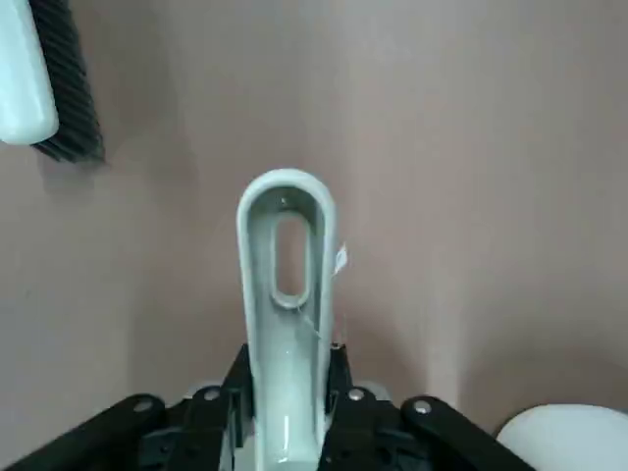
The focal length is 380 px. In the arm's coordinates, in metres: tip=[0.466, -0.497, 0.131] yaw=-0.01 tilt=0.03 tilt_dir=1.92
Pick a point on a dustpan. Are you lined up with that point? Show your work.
Dustpan: at (287, 373)
Where the gripper would land: (295, 364)
Error right in the picture ~ -0.002 m
Error up in the picture ~ 0.002 m
Picture right, in the arm's axes = (cos(yaw), sin(yaw)) = (cos(-0.01), sin(-0.01)) = (1.000, -0.010)
Picture up, in the arm's axes = (-sin(yaw), cos(yaw)) = (0.010, 1.000)
Move = error right * picture right + error up * picture up = -0.002 * (1.000, -0.010) + 0.002 * (0.010, 1.000) = (-0.002, 0.002) m
Target = tip + move = (0.466, -0.497) + (-0.002, 0.002) = (0.464, -0.495) m
Length of the move = sqrt((-0.002)**2 + 0.002**2) = 0.003 m
Lined up (within 0.02 m)? 0.003 < 0.02, so yes
